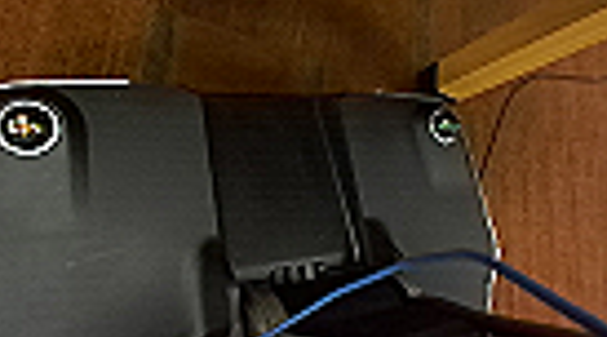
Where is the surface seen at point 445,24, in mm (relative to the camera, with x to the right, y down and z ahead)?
(386, -393, 1108)

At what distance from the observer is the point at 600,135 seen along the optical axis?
136.9 centimetres

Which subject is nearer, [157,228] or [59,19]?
[157,228]

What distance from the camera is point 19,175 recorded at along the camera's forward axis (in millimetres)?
370

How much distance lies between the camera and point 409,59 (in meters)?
1.019

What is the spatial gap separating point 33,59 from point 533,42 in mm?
858

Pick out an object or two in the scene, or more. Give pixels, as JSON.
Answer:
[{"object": "blue cable", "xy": [374, 272]}]

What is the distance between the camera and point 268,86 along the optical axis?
2.681 ft

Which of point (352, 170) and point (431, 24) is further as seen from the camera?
point (431, 24)

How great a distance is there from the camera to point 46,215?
0.374 metres

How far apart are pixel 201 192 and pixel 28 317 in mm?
190

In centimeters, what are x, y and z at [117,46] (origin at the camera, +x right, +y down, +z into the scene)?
(-32.0, -21.0, 68.9)

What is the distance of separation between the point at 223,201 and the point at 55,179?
0.173m

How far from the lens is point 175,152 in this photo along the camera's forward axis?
43.9 cm

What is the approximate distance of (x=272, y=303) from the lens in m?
0.361

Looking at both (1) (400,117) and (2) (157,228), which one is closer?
(2) (157,228)

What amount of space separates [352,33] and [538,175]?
697 mm

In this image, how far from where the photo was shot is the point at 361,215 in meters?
0.518
